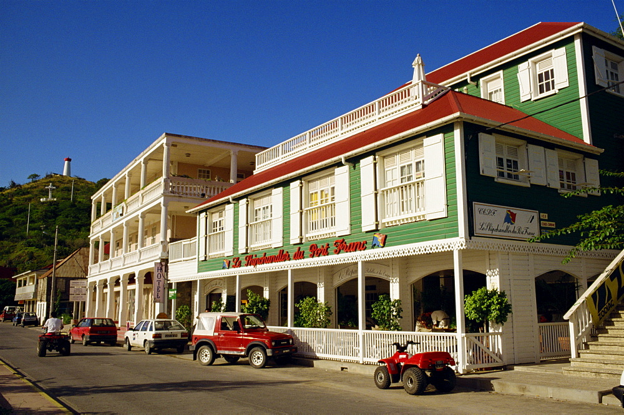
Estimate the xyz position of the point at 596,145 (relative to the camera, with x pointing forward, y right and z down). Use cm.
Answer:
(1816, 950, -206)

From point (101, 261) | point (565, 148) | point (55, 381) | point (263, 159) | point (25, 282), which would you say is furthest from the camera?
point (25, 282)

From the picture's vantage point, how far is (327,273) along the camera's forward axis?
19.8 m

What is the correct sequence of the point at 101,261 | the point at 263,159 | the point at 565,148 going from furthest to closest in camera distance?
1. the point at 101,261
2. the point at 263,159
3. the point at 565,148

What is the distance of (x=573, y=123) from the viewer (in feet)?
59.8

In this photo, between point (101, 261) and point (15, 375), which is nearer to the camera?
point (15, 375)

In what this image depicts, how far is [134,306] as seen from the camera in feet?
128

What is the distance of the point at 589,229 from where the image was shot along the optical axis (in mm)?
16859

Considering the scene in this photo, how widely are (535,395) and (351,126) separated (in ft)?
40.2

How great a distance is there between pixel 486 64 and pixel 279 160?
9.80 m

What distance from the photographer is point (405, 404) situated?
33.7 ft

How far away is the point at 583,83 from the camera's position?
59.1 ft

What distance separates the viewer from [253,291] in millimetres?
26625

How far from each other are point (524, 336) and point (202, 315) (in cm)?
1043

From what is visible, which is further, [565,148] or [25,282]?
[25,282]

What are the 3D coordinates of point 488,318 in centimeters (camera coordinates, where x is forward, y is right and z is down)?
(1373, 447, 281)

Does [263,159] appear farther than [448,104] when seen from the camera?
Yes

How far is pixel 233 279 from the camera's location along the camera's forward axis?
2561 cm

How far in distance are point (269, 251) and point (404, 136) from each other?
8.31 metres

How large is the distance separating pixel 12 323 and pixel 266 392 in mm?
65240

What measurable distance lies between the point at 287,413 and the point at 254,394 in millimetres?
2442

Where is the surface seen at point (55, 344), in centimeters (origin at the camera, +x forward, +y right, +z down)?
(2173, -1027, 549)

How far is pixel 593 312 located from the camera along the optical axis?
45.8 ft
